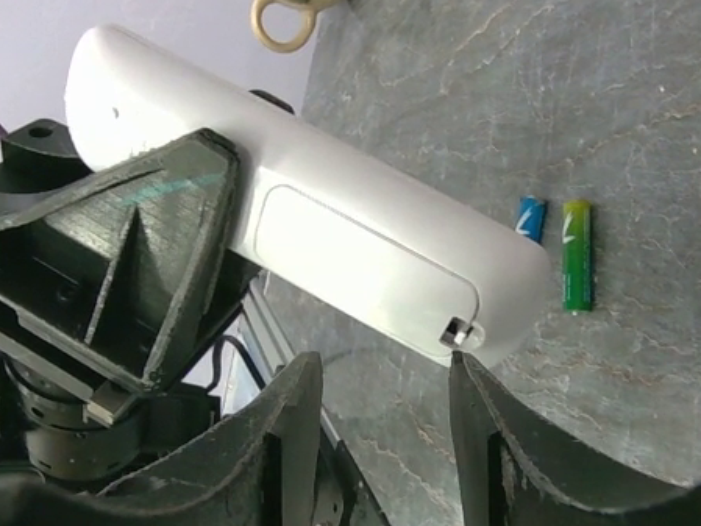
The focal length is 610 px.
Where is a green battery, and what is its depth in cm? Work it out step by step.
Position in the image: (576, 234)
Edge pixels: (577, 200), (577, 311)
Size in pixels = 311 - 200 = 111 px
Real size ≈ 4.2 cm
Distance = focal length × real size / size in pixels = 610 × 4.2 / 111 = 23.1 cm
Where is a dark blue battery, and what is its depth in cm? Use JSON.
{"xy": [531, 211], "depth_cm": 25.5}
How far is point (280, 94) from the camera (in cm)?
66.0
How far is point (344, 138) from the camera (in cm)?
49.7
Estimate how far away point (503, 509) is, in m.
0.08
